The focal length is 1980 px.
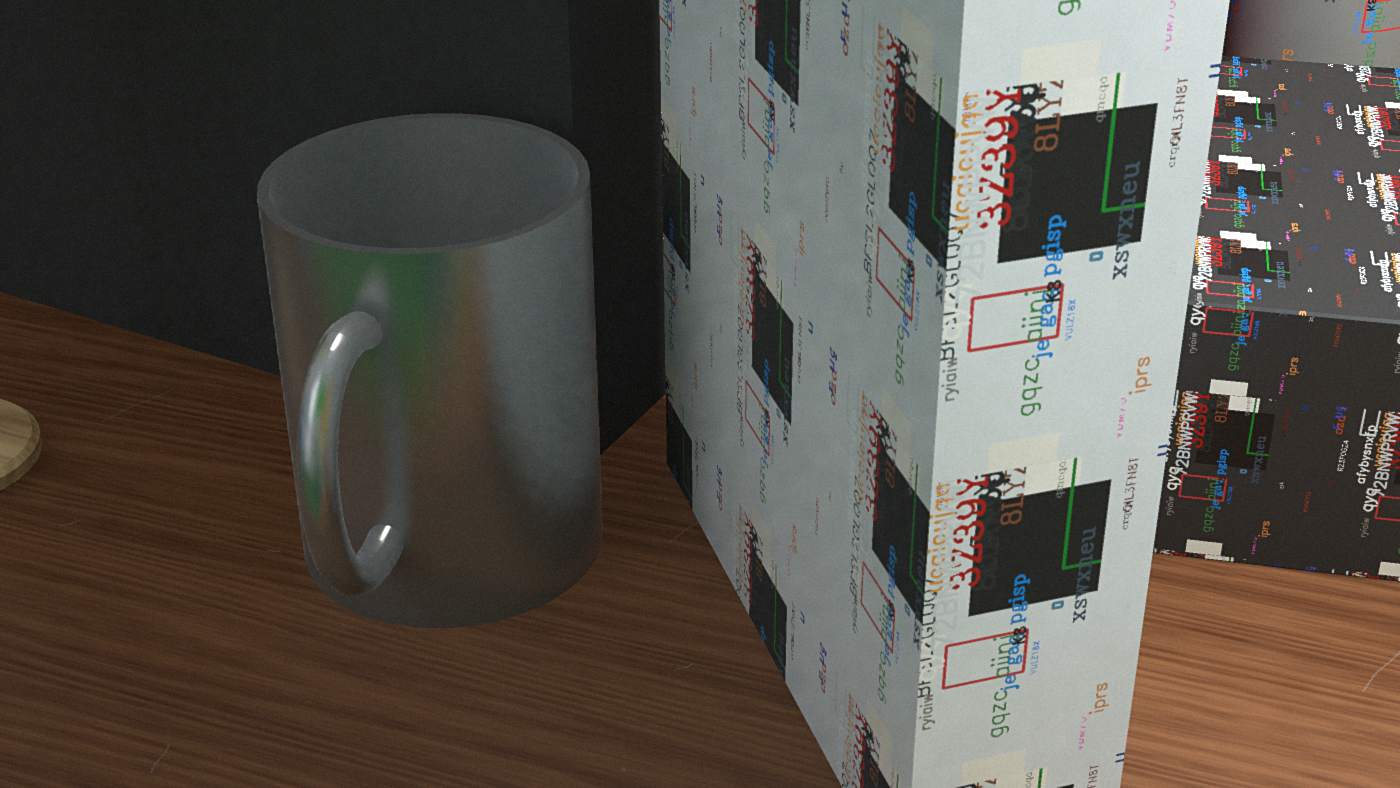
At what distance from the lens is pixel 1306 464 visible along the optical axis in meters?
0.54

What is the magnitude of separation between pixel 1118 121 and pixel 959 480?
7.8 centimetres

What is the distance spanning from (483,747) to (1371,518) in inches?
9.78

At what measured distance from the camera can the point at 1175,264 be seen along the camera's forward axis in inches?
14.99

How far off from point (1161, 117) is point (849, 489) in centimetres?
11.7

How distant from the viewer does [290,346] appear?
0.51 m

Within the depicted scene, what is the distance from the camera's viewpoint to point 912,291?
38.4 cm

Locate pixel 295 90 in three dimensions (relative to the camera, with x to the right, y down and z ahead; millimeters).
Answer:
(-120, -90, 589)

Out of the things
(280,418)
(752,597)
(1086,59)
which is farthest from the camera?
(280,418)

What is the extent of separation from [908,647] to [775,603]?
0.317 feet

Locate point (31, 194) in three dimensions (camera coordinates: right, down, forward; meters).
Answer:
(-0.226, -0.067, 0.669)

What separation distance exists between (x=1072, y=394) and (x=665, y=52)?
0.614 ft

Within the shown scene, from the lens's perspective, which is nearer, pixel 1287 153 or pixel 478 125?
pixel 478 125

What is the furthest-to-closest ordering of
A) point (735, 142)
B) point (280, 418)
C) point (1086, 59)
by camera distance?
point (280, 418) → point (735, 142) → point (1086, 59)

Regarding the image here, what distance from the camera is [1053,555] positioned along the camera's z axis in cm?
40.9

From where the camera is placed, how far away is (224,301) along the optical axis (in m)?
0.65

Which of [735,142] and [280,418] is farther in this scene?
[280,418]

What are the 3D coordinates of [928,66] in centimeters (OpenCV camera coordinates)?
(4.1, -5.9, 35.8)

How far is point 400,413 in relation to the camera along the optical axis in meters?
0.50

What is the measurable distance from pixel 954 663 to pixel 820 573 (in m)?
0.06

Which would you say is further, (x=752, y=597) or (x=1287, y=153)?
(x=1287, y=153)

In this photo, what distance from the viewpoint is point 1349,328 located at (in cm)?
51.6

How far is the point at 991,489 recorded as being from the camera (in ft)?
1.30
